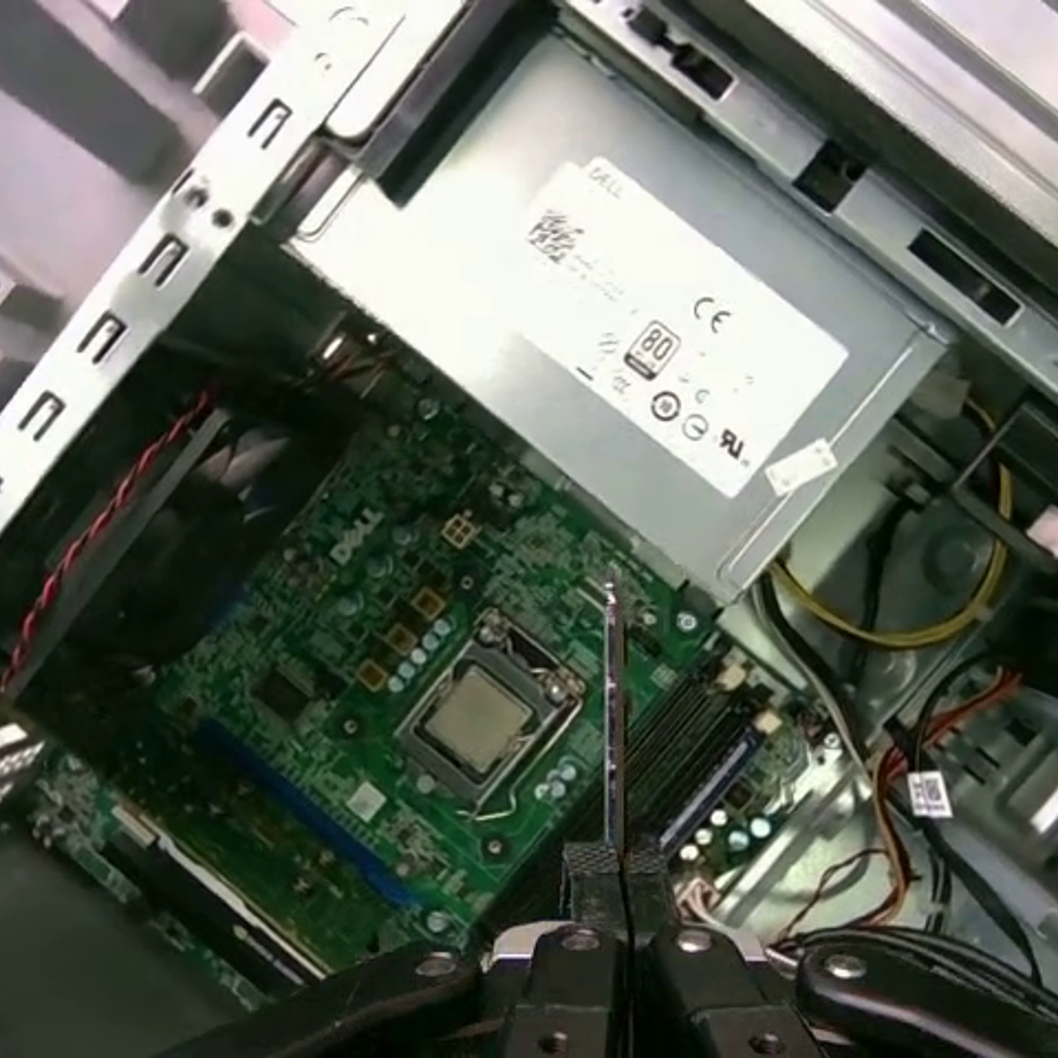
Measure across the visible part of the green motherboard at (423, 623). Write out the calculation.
Actual size ≈ 18.0 cm
Endpoints: (206, 864), (549, 485)
Size in the image = √((549 − 206)² + (864 − 485)²) = 511 px
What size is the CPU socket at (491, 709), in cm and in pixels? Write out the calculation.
Actual size ≈ 6.6 cm
Endpoints: (435, 776), (543, 648)
Size in the image = √((543 − 435)² + (776 − 648)²) = 167 px
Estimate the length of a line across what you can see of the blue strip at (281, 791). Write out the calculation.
Actual size ≈ 11.4 cm
Endpoints: (200, 722), (416, 907)
Size in the image = √((416 − 200)² + (907 − 722)²) = 284 px
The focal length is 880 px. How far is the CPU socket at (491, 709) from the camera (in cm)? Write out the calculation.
Depth = focal length × actual size ÷ size in the image = 880 × 6.6 ÷ 167 = 34.8 cm
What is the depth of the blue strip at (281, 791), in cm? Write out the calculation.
Depth = focal length × actual size ÷ size in the image = 880 × 11.4 ÷ 284 = 35.3 cm
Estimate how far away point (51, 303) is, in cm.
35.4
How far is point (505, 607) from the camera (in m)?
0.345
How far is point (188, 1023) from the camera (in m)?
0.333
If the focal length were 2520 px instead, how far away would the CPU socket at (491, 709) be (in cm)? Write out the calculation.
Depth = focal length × actual size ÷ size in the image = 2520 × 6.6 ÷ 167 = 99.6 cm
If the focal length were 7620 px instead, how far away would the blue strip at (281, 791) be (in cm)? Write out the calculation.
Depth = focal length × actual size ÷ size in the image = 7620 × 11.4 ÷ 284 = 305.9 cm
